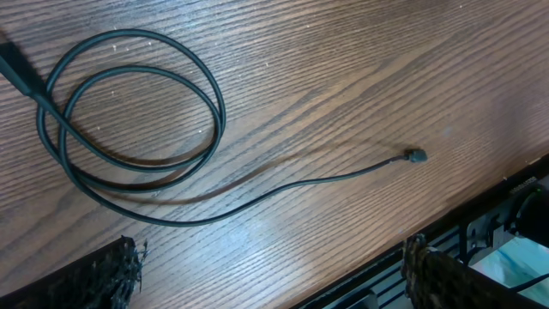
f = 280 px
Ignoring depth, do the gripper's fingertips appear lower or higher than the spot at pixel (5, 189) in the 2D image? lower
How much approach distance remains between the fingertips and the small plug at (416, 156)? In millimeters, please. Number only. 179
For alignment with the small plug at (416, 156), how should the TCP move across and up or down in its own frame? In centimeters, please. right by 14.2; down by 5.2
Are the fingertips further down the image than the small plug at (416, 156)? yes
